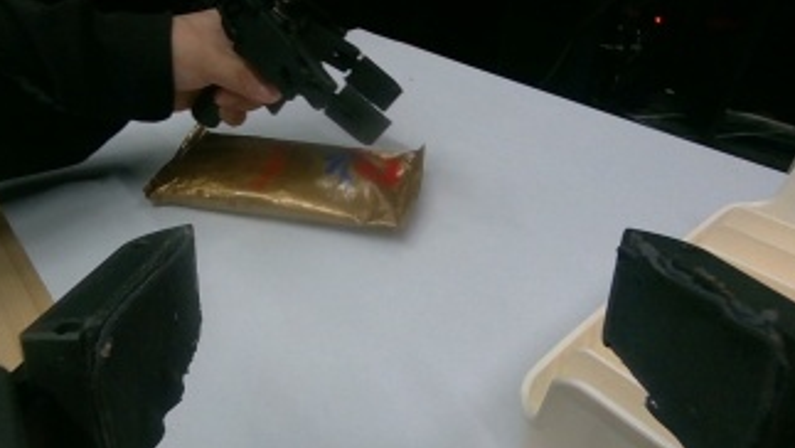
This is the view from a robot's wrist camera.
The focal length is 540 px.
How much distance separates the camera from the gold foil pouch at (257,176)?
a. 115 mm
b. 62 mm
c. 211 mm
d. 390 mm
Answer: d. 390 mm
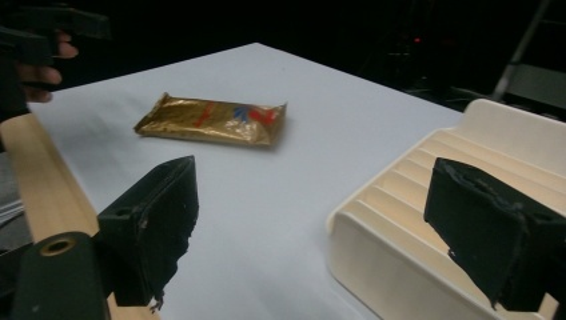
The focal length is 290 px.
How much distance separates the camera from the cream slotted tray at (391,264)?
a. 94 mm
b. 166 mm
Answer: b. 166 mm
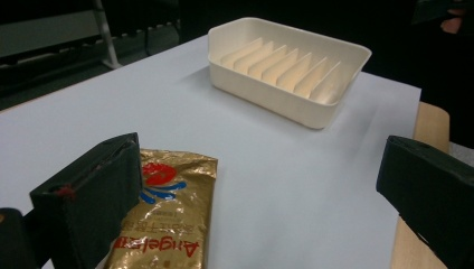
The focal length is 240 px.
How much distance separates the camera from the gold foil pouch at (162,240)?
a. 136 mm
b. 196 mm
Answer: b. 196 mm
